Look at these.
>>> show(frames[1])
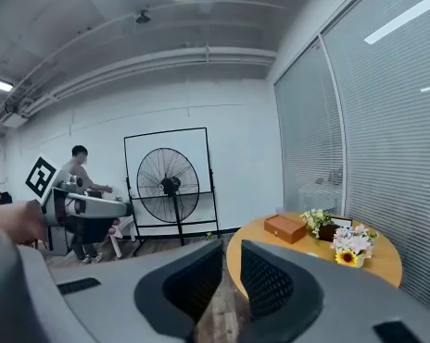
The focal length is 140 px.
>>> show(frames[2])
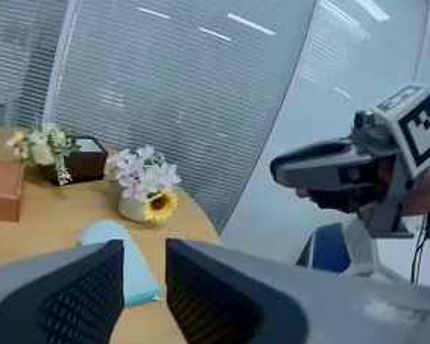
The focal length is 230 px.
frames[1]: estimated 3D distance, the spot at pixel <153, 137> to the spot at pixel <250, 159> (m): 1.53
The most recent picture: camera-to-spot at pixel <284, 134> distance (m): 1.31
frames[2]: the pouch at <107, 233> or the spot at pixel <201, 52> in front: pouch at <107, 233>
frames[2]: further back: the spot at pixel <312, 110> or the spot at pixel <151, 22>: spot at pixel <312, 110>
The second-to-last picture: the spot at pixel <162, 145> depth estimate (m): 1.97
